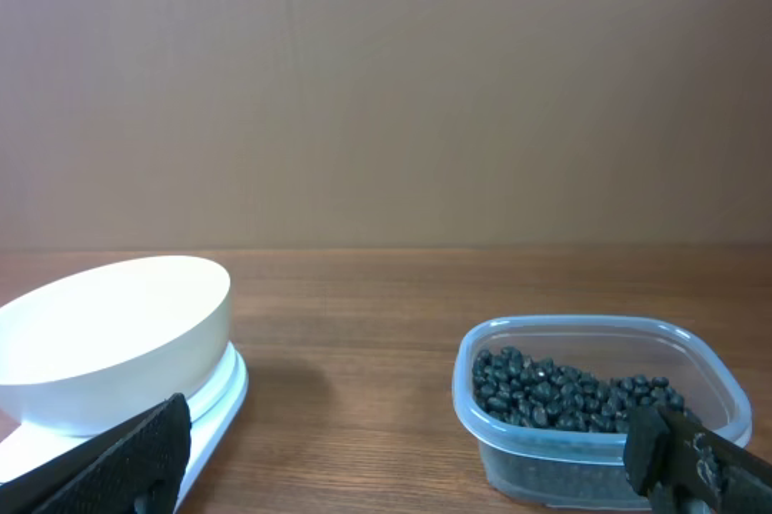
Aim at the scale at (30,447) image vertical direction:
down
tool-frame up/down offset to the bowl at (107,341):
14.4 cm down
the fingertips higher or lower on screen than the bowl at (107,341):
lower
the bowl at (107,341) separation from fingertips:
36.9 cm
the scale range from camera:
31.7 cm
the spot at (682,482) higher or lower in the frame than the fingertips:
lower
